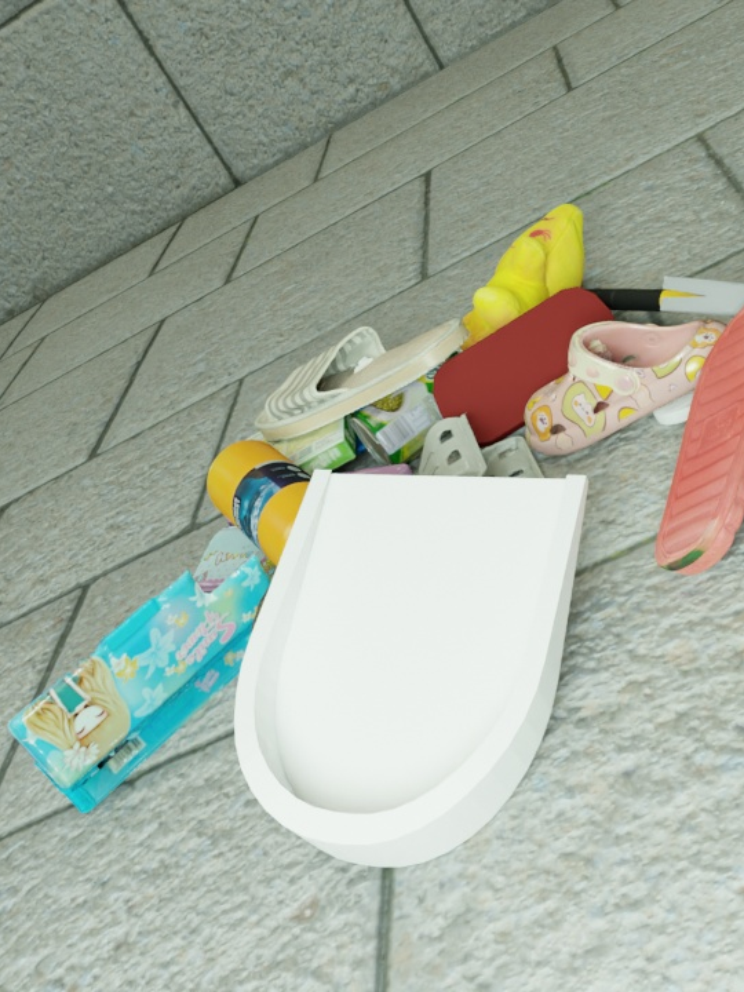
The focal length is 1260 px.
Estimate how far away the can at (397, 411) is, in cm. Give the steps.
Edges: (349, 421), (439, 368)
Physical size across the line of sight ≈ 9.8 cm
Apparent size = √((439 - 349)² + (421 - 368)²) = 104 px
Distance = focal length × physical size / apparent size = 1260 × 9.8 / 104 = 118.7 cm
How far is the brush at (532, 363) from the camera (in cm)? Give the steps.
Edges: (443, 417), (606, 305)
Physical size across the line of sight ≈ 17.5 cm
Apparent size = √((606 - 443)² + (417 - 305)²) = 198 px
Distance = focal length × physical size / apparent size = 1260 × 17.5 / 198 = 111.4 cm
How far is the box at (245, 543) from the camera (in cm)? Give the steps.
Edges: (205, 594), (386, 465)
Physical size across the line of sight ≈ 20.3 cm
Apparent size = √((386 - 205)² + (594 - 465)²) = 222 px
Distance = focal length × physical size / apparent size = 1260 × 20.3 / 222 = 115.2 cm
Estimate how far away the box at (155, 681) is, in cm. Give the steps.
Edges: (42, 773), (267, 573)
Physical size across the line of sight ≈ 23.8 cm
Apparent size = √((267 - 42)² + (773 - 573)²) = 301 px
Distance = focal length × physical size / apparent size = 1260 × 23.8 / 301 = 99.6 cm
